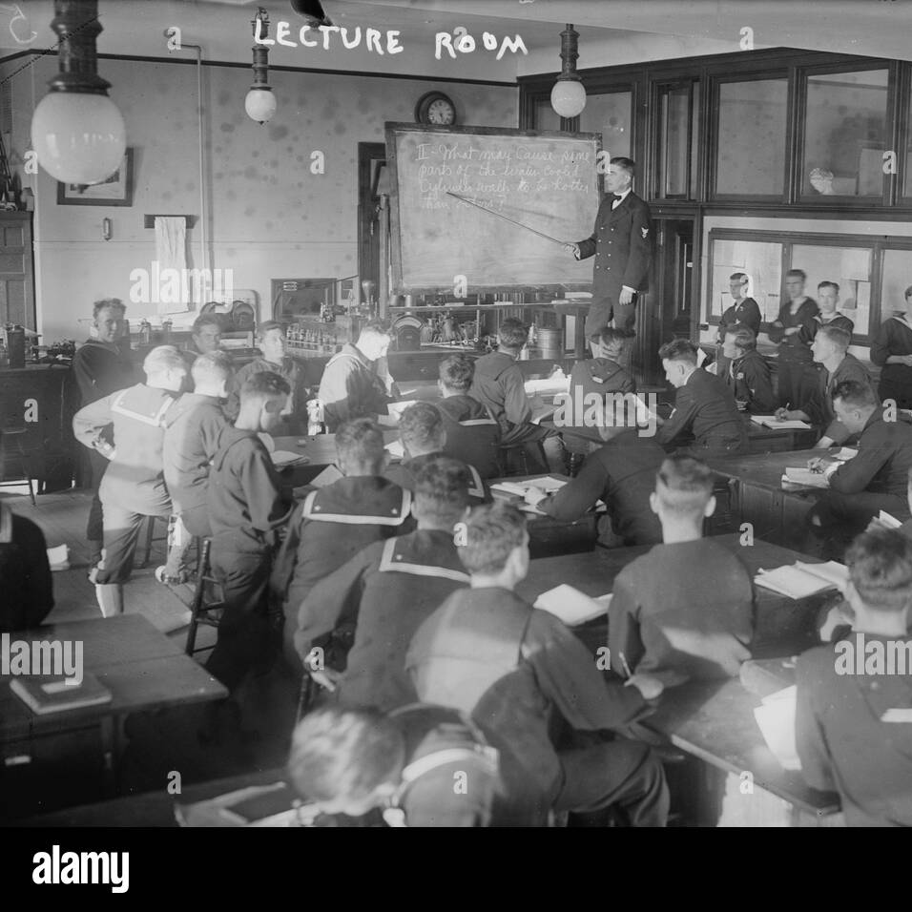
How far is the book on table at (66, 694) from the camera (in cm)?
343.4
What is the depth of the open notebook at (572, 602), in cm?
428.5
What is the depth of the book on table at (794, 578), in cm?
460.5
